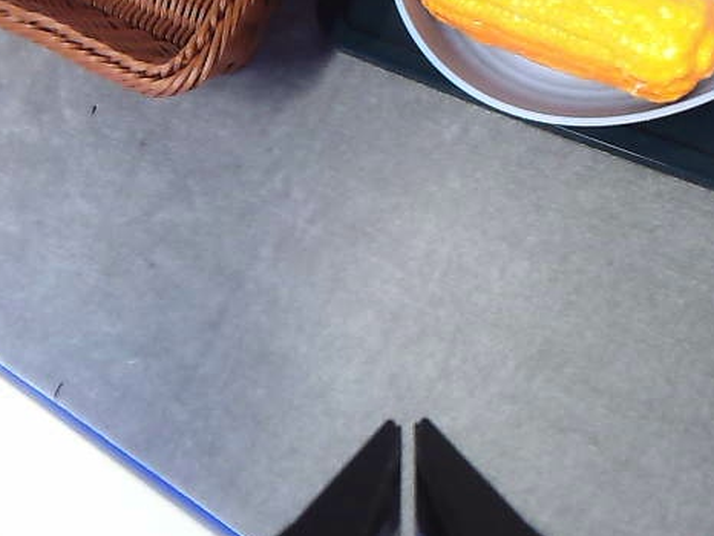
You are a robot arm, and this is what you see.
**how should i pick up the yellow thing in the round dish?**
grip it across its narrow sides and lift straight up so you don't knock the dish's rim.

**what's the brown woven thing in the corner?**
a wicker basket

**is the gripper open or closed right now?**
it looks closed or almost closed, with just a narrow gap between the dark fingertips.

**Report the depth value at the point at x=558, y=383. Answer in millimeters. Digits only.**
282

